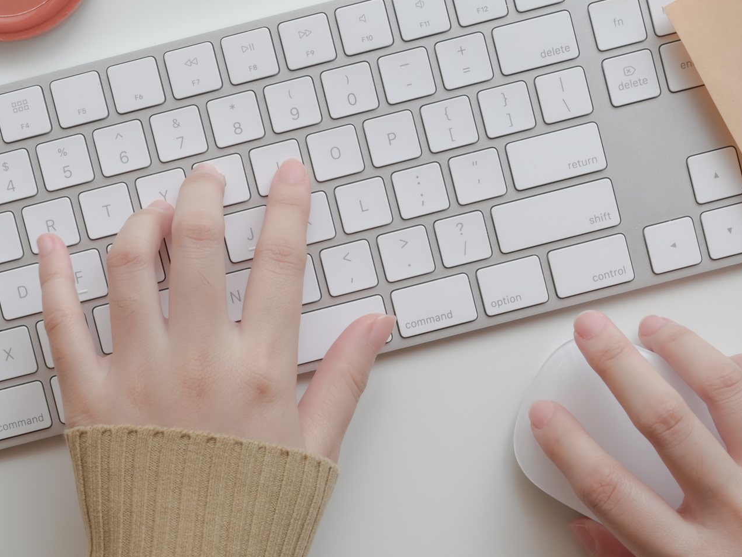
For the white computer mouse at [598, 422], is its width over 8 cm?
No
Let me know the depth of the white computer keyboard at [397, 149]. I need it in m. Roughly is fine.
0.44 m from the camera.
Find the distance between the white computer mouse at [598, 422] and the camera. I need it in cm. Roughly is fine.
Looks like 44 cm.
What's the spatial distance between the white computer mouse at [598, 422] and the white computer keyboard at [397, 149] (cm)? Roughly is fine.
They're about 11 cm apart.
